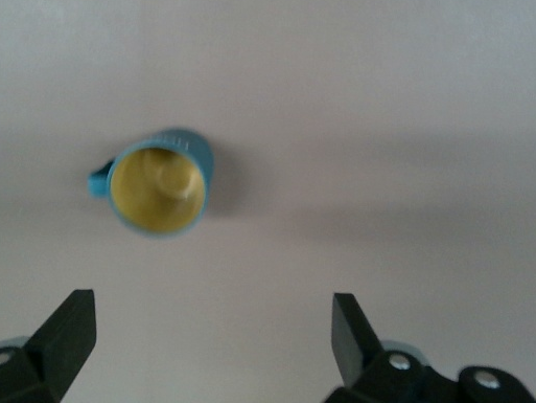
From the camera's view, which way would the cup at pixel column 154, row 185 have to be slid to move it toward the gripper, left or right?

right

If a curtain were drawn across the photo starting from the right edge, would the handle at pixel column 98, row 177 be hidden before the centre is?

no

